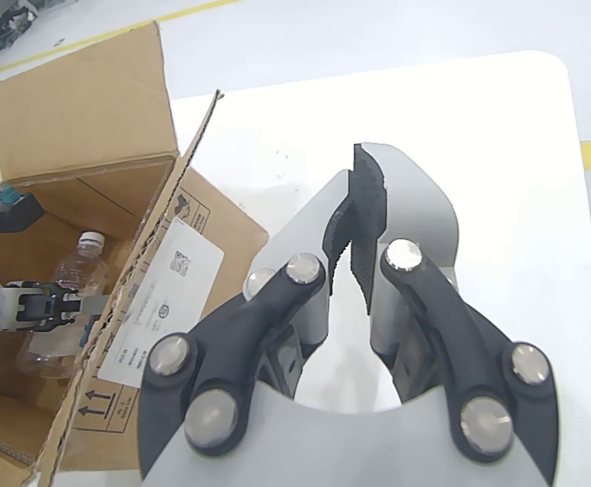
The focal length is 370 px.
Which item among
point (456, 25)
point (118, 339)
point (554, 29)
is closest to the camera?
point (118, 339)

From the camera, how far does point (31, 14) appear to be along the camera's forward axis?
4455mm

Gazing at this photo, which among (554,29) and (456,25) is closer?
(554,29)

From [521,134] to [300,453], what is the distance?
0.432 metres

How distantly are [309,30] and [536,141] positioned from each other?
72.96 inches

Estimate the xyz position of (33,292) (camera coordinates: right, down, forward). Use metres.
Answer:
(-0.265, 0.047, 0.419)

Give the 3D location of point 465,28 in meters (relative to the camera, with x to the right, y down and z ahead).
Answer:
(0.717, -0.926, 1.358)

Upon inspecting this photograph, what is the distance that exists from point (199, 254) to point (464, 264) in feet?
0.819

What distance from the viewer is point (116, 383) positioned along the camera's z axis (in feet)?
0.948

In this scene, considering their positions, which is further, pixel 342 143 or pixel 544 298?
pixel 342 143

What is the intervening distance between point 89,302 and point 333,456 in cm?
46.8

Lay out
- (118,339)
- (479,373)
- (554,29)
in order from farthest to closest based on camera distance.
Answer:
1. (554,29)
2. (118,339)
3. (479,373)

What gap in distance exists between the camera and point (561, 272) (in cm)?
30.2

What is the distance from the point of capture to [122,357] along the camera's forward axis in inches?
11.44

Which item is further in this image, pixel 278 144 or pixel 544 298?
pixel 278 144

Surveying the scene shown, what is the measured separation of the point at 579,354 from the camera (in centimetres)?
27.3

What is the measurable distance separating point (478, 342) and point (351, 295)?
0.327 meters

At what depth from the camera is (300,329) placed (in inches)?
3.50

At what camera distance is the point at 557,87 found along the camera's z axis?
37.2cm

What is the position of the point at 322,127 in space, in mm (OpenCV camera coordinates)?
(34, -172, 530)

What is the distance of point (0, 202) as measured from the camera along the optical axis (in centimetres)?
40.7

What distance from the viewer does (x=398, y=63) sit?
1444mm

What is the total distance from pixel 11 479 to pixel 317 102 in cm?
51.6
